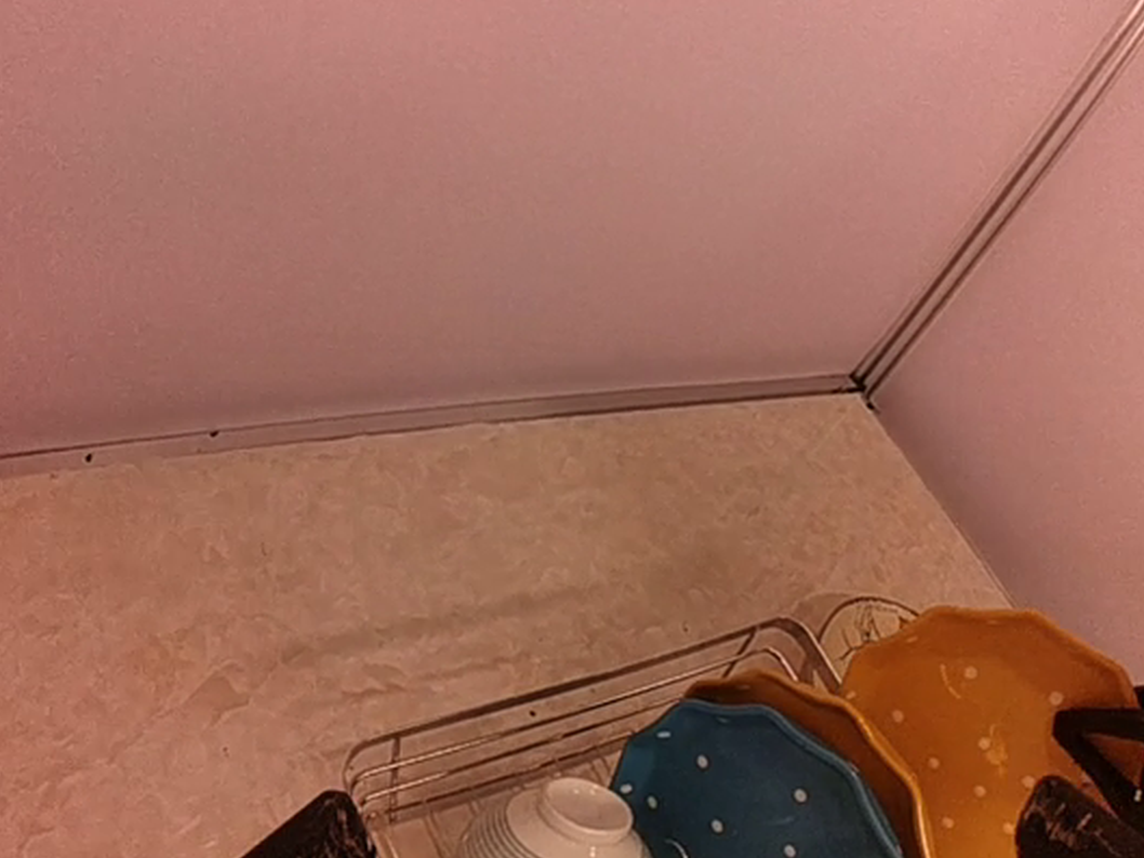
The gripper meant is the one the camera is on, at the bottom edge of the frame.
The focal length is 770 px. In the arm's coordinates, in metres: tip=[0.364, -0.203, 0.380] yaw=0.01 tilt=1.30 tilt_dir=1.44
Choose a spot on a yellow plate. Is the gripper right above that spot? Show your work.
Yellow plate: pixel (965, 692)
Going straight down, the gripper lands: below the picture
Gap right in the picture: about 0.230 m
Gap up in the picture: about 0.145 m
Picture right, in the arm's axes = (cos(yaw), sin(yaw)) = (cos(0.01), sin(0.01)) = (1.000, 0.010)
Picture up, in the arm's axes = (-sin(yaw), cos(yaw)) = (-0.010, 1.000)
Move = gap right * picture right + gap up * picture up = 0.230 * (1.000, 0.010) + 0.145 * (-0.010, 1.000) = (0.229, 0.147) m
Goal = tip + move = (0.364, -0.203) + (0.229, 0.147) = (0.593, -0.056) m
Length of the move = sqrt(0.229^2 + 0.147^2) = 0.272 m
Lined up (within 0.02 m)? 0.272 >= 0.02, so no
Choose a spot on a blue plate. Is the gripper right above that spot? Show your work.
Blue plate: pixel (768, 835)
Going straight down, the gripper lands: below the picture
Gap right in the picture: about 0.159 m
Gap up in the picture: about 0.091 m
Picture right, in the arm's axes = (cos(yaw), sin(yaw)) = (cos(0.01), sin(0.01)) = (1.000, 0.010)
Picture up, in the arm's axes = (-sin(yaw), cos(yaw)) = (-0.010, 1.000)
Move = gap right * picture right + gap up * picture up = 0.159 * (1.000, 0.010) + 0.091 * (-0.010, 1.000) = (0.158, 0.093) m
Goal = tip + move = (0.364, -0.203) + (0.158, 0.093) = (0.522, -0.110) m
Length of the move = sqrt(0.158^2 + 0.093^2) = 0.183 m
Lined up (within 0.02 m)? 0.183 >= 0.02, so no
